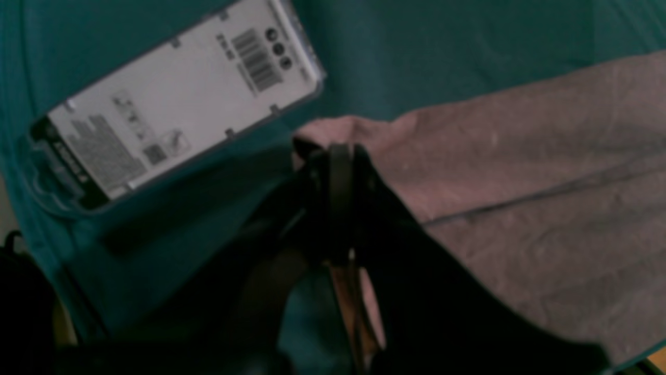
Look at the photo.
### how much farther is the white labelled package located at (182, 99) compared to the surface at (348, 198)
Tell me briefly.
The white labelled package located at (182, 99) is 0.023 m farther back.

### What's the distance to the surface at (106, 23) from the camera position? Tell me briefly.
Maybe 0.125 m.

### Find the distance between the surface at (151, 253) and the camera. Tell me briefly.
Its depth is about 0.147 m.

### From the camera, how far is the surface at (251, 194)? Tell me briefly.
0.147 m or so.

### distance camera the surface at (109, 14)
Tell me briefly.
Approximately 0.125 m.

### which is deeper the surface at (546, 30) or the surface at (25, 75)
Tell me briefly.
The surface at (546, 30).

